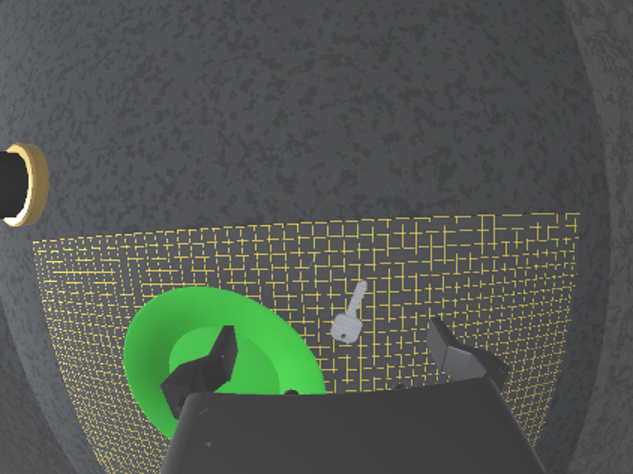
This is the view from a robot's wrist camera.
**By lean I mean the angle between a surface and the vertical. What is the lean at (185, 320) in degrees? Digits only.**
66

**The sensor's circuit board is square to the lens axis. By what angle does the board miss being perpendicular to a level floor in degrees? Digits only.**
82

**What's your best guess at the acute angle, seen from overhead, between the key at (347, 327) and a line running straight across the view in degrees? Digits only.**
71

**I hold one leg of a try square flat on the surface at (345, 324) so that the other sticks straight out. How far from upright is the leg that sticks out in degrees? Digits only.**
1

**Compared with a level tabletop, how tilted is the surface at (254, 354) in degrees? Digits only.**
1

